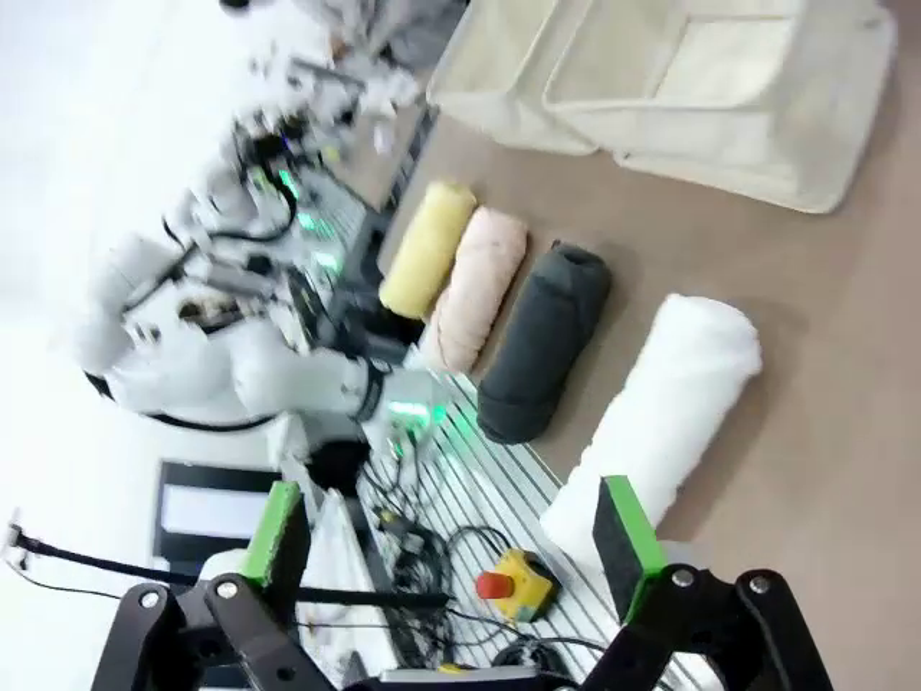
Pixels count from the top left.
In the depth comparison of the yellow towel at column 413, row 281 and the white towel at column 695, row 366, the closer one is the white towel.
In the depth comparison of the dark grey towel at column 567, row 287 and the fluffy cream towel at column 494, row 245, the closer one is the dark grey towel.
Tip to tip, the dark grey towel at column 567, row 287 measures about 20.6 cm.
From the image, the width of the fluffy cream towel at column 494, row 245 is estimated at 7.0 cm.
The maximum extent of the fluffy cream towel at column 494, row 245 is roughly 20.5 cm.
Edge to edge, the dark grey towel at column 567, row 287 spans 7.1 cm.
